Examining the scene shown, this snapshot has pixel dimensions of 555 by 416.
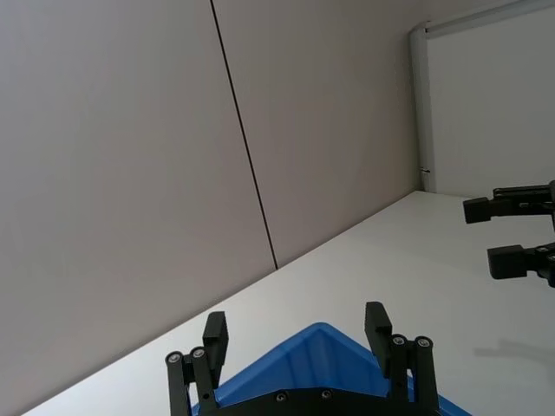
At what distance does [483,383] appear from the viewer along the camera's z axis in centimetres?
32.7

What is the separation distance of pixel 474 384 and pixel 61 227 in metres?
0.48

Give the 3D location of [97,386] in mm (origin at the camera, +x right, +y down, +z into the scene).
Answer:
(-224, 227, 418)

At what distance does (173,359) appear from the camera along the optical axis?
15.7cm

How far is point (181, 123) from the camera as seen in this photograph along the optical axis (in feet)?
1.56

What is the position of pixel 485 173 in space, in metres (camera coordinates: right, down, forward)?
(0.413, -0.059, 0.680)

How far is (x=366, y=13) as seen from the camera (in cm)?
63.9

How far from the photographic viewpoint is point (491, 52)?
0.60 meters

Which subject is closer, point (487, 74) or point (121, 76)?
point (121, 76)

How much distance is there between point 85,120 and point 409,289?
47.7 cm

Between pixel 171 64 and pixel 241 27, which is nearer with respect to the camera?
pixel 171 64

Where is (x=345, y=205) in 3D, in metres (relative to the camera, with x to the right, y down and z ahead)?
(0.135, 0.006, 0.694)

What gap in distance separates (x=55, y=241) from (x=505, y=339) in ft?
1.72

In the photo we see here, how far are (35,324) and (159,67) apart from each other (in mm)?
353

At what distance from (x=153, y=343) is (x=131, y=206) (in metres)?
0.20

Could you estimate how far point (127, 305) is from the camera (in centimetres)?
46.6

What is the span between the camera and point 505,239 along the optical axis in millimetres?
547

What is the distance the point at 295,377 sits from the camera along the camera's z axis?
0.33 m

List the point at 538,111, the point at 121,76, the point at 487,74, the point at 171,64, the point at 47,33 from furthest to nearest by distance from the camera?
the point at 487,74 > the point at 538,111 > the point at 171,64 > the point at 121,76 > the point at 47,33

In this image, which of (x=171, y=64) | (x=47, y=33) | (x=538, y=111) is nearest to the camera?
(x=47, y=33)

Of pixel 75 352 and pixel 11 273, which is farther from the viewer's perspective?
pixel 75 352

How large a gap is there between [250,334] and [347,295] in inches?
5.92

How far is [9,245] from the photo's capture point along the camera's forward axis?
14.93 inches
